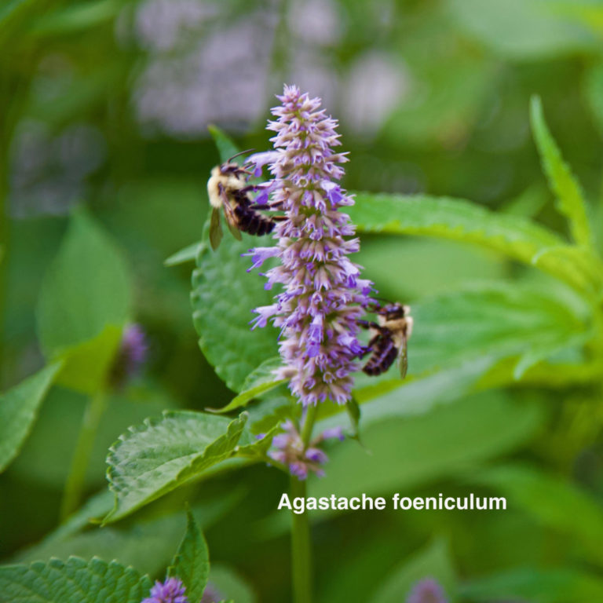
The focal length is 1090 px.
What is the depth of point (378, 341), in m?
0.215
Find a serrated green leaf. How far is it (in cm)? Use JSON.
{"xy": [451, 222], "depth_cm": 24.3}
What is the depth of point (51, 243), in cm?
41.5
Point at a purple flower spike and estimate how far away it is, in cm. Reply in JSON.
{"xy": [311, 255], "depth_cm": 19.6}
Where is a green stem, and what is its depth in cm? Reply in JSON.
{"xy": [82, 454], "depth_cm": 28.3}
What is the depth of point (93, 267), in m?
0.296
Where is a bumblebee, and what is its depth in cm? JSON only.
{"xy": [235, 203], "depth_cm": 21.7}
